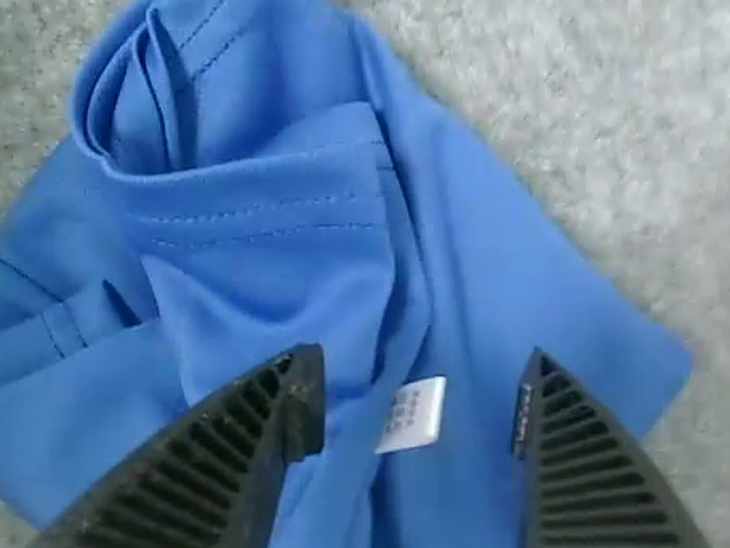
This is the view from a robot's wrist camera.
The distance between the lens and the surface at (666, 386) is 18.9 centimeters.
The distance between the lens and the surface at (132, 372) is 16.2 centimeters.
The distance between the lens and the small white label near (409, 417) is 17.8 centimeters.
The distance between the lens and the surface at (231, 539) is 8.9 centimeters.
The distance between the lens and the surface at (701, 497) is 19.7 centimeters.
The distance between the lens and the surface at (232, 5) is 17.3 centimeters.
